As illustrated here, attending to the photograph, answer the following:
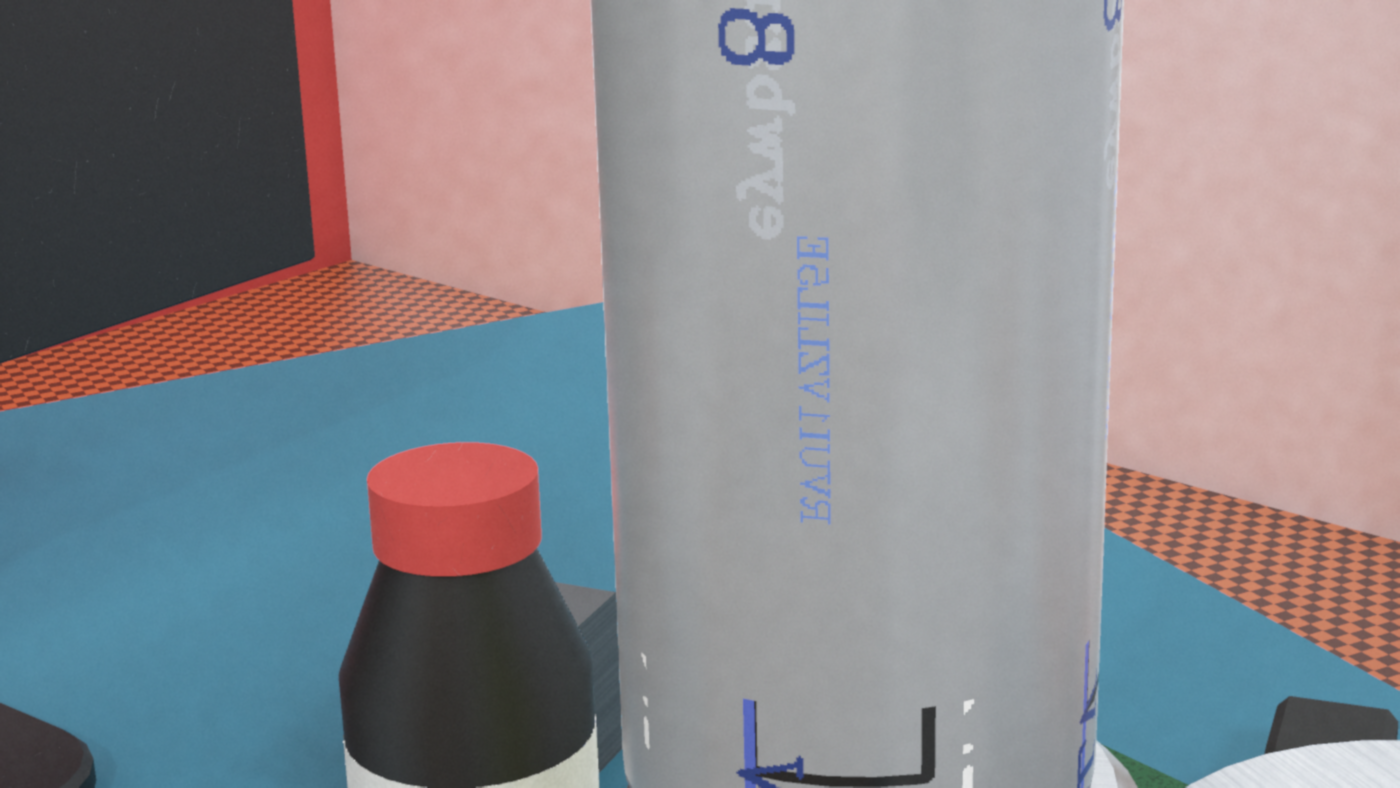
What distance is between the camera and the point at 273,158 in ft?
2.127

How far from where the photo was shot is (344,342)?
3.836 metres

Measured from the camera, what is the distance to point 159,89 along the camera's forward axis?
611mm

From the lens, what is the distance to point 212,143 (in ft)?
2.064

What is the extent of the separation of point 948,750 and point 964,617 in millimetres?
18

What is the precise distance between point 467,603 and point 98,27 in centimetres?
26.6

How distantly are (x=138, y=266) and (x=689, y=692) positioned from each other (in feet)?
1.203

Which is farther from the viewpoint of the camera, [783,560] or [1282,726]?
[1282,726]

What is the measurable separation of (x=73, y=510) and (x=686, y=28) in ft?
1.632

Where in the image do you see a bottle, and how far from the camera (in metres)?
(464, 634), 0.391 metres

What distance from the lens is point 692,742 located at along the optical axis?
292 millimetres

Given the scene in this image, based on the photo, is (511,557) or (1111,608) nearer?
(511,557)

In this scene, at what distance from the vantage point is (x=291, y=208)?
0.657 metres

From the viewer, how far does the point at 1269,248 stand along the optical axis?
2961mm

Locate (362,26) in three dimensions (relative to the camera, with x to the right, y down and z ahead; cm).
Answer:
(-61.0, -66.4, 409.1)

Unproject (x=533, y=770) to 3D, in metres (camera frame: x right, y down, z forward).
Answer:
(-0.029, 0.066, 0.398)

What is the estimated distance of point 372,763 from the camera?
0.399 meters

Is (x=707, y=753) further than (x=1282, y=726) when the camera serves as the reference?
No
